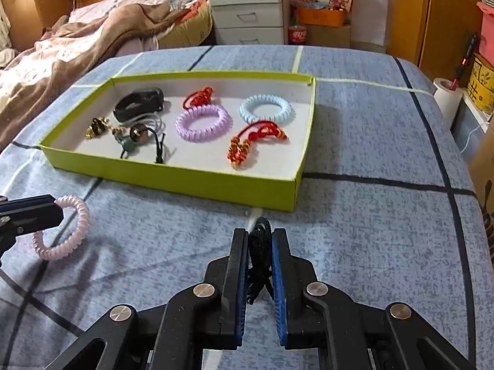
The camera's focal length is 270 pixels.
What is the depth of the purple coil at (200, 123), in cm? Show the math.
Actual span ≈ 5.4 cm
Endpoints: (176, 130), (230, 116)
Span in the image = √((230 − 176)² + (130 − 116)²) = 56 px
Depth = focal length × actual span ÷ span in the image = 270 × 5.4 ÷ 56 = 26.0 cm
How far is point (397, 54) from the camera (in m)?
1.115
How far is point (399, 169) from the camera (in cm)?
20.3
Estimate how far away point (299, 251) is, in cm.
16.5
